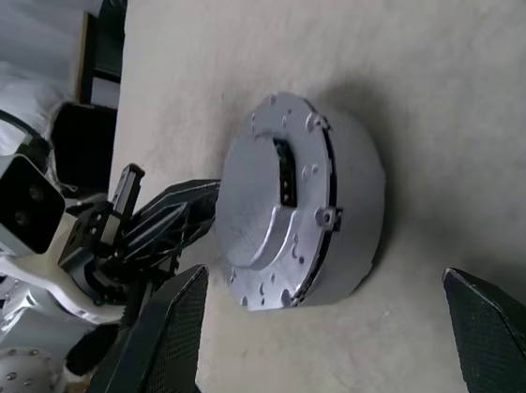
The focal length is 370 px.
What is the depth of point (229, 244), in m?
0.144
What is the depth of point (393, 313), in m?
0.123
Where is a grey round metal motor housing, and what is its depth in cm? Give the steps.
Position in the image: (300, 206)
Opposite edges: (297, 305), (303, 99)
Size in pixels = sqrt((303 - 297)**2 + (305 - 99)**2) = 206 px
Actual size ~ 6.8 cm
Depth = focal length * actual size / size in pixels = 370 * 6.8 / 206 = 12.2 cm
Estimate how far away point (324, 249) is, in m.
0.111
